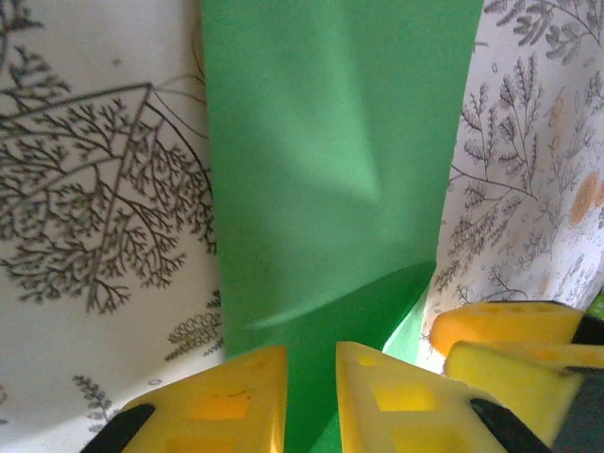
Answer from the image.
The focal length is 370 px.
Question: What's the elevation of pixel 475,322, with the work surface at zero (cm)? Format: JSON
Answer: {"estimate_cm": 1.7}

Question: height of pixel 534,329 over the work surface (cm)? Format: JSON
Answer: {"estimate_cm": 3.5}

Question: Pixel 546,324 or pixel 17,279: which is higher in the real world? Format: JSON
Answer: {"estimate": "pixel 546,324"}

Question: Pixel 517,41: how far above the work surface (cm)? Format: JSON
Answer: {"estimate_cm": 0.0}

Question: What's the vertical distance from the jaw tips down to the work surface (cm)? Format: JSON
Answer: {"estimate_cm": 2.1}

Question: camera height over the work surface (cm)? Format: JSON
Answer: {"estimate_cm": 7.7}

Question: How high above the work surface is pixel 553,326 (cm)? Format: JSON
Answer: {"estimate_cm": 3.9}

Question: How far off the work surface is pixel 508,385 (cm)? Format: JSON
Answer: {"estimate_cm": 4.7}

